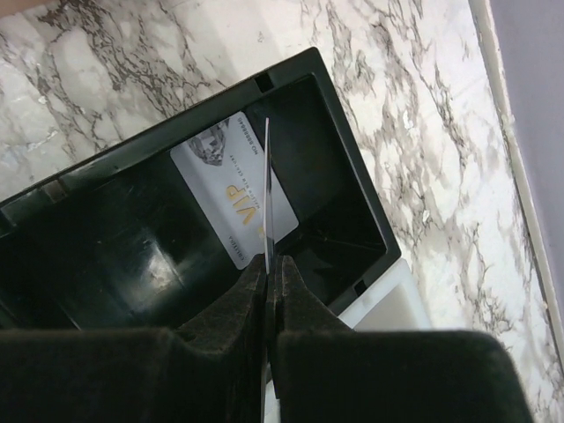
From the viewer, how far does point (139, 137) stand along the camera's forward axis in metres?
0.136

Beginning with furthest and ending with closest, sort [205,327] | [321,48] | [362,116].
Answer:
[362,116] > [321,48] > [205,327]

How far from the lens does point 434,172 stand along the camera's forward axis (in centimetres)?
34.2

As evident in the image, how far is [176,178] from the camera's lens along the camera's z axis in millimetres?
219

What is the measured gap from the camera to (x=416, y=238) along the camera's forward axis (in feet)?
1.099

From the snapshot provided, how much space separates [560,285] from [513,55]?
303 mm

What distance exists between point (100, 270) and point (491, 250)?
374 mm

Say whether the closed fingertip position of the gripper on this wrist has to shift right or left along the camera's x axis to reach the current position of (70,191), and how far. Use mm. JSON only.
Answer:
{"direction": "left", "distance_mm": 66}

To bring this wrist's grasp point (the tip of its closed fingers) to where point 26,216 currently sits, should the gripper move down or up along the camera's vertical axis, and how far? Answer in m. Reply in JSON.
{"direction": "up", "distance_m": 0.018}

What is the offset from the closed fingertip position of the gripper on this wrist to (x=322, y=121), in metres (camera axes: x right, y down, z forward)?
(0.023, -0.063, 0.037)

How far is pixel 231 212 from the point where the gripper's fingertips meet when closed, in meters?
0.095

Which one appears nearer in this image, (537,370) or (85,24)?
(85,24)

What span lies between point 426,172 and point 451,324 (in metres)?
0.156

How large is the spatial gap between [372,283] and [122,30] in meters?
0.188

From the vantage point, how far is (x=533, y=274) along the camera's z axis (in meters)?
0.452

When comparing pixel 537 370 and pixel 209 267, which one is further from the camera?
pixel 537 370

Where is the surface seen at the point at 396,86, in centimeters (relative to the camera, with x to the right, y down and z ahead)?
(9.4, -10.2, 31.1)

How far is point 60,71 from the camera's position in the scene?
7.46 inches

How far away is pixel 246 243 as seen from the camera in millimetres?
245

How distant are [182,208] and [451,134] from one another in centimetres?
26.1

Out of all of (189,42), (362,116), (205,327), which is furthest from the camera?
(362,116)

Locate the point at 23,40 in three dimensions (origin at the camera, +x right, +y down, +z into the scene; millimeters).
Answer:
(-122, -80, 181)

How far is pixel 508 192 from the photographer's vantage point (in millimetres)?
410

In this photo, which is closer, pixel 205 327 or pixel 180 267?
pixel 205 327

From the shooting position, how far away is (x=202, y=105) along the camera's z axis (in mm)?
147

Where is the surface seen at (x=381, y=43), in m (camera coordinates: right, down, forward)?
(0.078, -0.132, 0.299)

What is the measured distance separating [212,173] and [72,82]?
0.278ft
